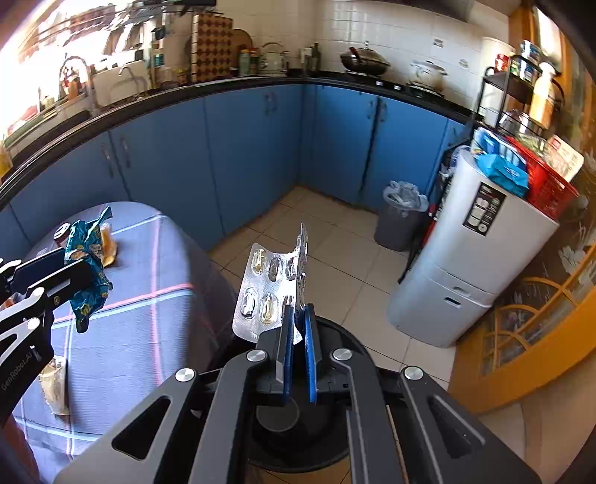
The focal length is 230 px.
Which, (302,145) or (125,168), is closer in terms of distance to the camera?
(125,168)

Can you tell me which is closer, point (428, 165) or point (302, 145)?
point (428, 165)

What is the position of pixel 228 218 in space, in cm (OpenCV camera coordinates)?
(-34.1, -17.2, 109.0)

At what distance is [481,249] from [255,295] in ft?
2.059

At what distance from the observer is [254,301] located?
0.472 ft

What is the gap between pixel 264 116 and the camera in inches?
37.26

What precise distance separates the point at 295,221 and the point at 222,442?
50.86 inches

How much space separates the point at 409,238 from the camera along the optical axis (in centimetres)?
110.0

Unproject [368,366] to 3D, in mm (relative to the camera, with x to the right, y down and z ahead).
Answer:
(24, 39, 70)

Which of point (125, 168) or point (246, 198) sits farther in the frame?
point (246, 198)

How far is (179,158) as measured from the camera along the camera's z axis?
0.691 m

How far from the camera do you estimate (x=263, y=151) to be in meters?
1.084

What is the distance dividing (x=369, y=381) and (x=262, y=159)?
3.885 feet

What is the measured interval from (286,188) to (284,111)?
0.516m

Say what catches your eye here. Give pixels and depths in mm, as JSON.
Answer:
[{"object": "black bin", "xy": [323, 428], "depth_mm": 356}, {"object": "silver pill blister pack", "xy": [268, 282], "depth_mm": 150}]

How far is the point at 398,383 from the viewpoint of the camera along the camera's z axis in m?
0.066

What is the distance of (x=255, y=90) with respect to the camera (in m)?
0.805

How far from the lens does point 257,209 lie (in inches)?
49.93
